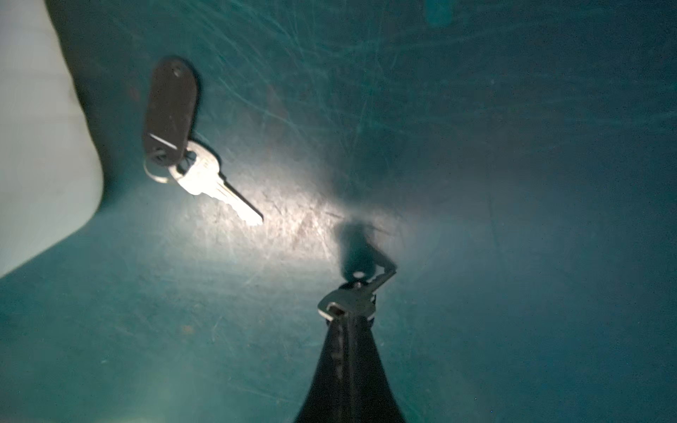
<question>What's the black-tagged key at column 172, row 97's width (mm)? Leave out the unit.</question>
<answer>23</answer>
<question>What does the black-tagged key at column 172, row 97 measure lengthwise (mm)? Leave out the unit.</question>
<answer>49</answer>
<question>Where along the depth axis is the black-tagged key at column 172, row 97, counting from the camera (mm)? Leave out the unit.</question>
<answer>111</answer>
